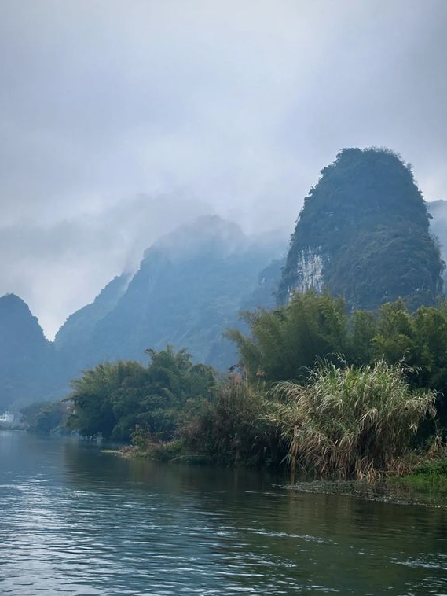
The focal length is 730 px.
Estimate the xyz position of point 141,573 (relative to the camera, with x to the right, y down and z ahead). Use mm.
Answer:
(-792, 2670, 7018)

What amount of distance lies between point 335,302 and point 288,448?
854 cm

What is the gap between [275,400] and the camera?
2534cm

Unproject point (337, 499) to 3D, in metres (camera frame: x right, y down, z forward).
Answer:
(2.31, 4.08, 14.61)

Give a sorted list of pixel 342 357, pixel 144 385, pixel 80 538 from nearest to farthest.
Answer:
pixel 80 538
pixel 342 357
pixel 144 385

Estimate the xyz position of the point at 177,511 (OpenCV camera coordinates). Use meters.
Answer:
(-0.76, 3.52, 11.94)

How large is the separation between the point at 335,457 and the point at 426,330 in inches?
306

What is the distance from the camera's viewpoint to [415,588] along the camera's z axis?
6.68m

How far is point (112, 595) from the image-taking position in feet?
20.2

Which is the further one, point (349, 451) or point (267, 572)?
point (349, 451)

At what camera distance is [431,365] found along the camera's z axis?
2445cm

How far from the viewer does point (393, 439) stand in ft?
64.0

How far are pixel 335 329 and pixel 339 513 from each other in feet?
57.2

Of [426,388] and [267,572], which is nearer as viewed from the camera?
[267,572]

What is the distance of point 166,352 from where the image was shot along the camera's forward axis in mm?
55819

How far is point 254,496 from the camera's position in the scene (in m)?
15.0

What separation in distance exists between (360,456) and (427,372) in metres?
6.31

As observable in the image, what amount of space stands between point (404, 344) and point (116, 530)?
1710 cm

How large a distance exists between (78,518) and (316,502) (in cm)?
524

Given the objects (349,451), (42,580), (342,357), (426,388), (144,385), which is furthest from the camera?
(144,385)

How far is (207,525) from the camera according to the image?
10.3m

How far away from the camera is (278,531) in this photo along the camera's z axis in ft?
32.8

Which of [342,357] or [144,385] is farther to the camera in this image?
[144,385]
